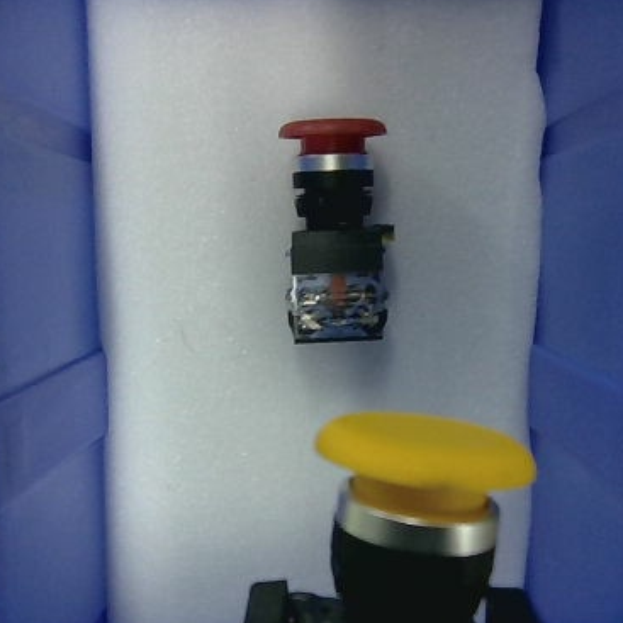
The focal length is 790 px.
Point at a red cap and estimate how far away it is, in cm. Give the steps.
Pixel: (326, 136)
Opposite edges: (279, 136), (370, 136)
Size in pixels = 370 - 279 = 91 px
Actual size ≈ 3.2 cm
Distance = focal length · actual size / size in pixels = 790 · 3.2 / 91 = 27.8 cm
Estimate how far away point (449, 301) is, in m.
0.310
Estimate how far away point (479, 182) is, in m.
0.303
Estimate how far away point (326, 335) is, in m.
0.282
